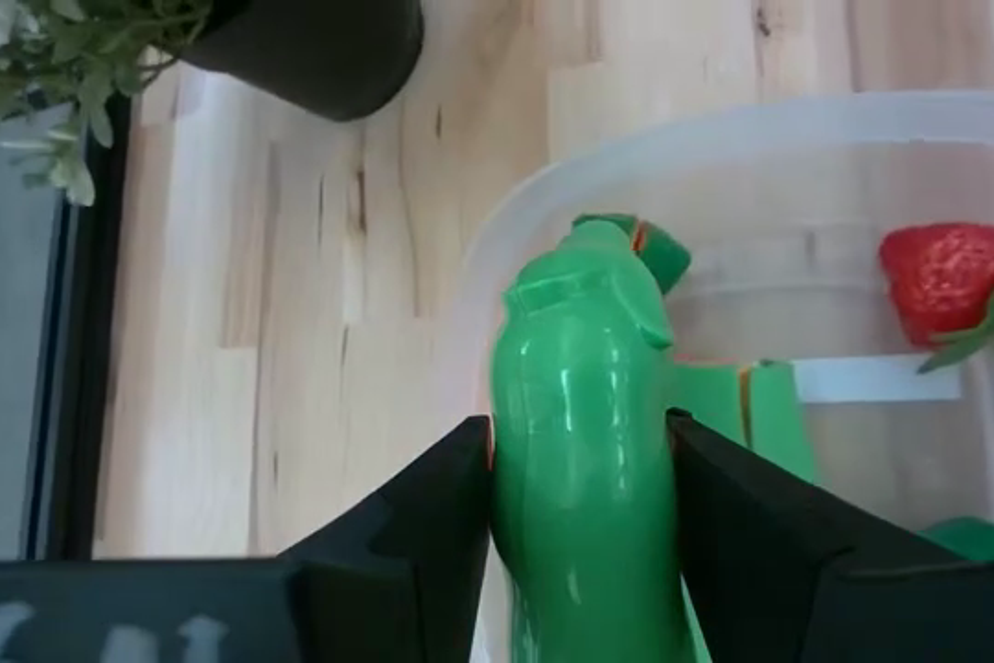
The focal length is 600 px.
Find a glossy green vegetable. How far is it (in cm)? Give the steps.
Position in the image: (584, 463)
Opposite edges: (495, 446), (668, 437)
Span in pixels = √((668 − 495)² + (446 − 437)²) = 173 px
Real span ≈ 2.5 cm
Depth = focal length × real span / span in pixels = 600 × 2.5 / 173 = 8.7 cm
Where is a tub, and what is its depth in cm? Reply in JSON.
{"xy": [761, 205], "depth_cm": 17.9}
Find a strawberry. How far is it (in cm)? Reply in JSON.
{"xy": [958, 284], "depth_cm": 12.9}
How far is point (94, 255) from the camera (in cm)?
28.8
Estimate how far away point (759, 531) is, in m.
0.069
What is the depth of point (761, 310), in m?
0.173
